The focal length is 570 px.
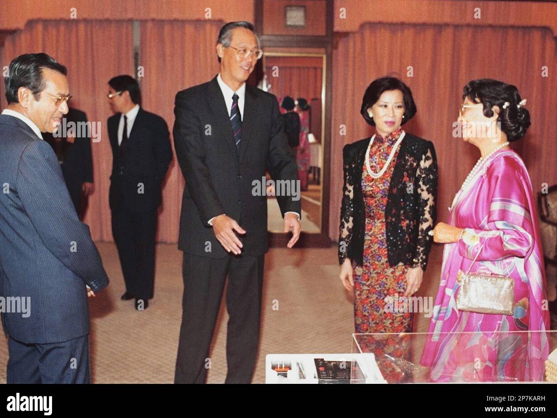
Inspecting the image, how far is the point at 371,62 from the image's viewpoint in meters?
6.61

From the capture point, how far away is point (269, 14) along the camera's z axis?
6.27 meters

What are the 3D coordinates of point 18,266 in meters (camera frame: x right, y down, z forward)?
(-0.81, 0.18, 1.76)

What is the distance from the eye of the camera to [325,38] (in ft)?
20.8

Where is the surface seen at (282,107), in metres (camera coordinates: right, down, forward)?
(0.04, -1.18, 6.60)

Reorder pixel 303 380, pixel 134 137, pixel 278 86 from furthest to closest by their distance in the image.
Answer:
pixel 278 86 > pixel 134 137 > pixel 303 380

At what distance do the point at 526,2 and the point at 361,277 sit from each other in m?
5.36

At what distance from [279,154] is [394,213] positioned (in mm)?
591

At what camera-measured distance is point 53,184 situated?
171 cm

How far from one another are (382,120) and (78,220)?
52.3 inches

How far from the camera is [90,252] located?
185 centimetres

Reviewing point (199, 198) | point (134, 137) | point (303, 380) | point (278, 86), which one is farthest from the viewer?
point (278, 86)

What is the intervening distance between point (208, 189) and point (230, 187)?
0.16 metres

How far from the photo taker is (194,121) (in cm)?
242

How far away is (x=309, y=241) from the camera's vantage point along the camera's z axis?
6732 millimetres

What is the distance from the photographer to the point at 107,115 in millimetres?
6669

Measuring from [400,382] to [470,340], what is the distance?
37cm

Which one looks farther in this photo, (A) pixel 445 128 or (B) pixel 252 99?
(A) pixel 445 128

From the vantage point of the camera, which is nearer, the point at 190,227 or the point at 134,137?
the point at 190,227

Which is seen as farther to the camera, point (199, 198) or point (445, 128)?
point (445, 128)

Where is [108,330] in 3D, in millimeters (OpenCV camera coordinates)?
(-1169, 838, 3894)

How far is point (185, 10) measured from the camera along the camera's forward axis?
636 centimetres

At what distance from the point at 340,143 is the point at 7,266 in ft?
17.3
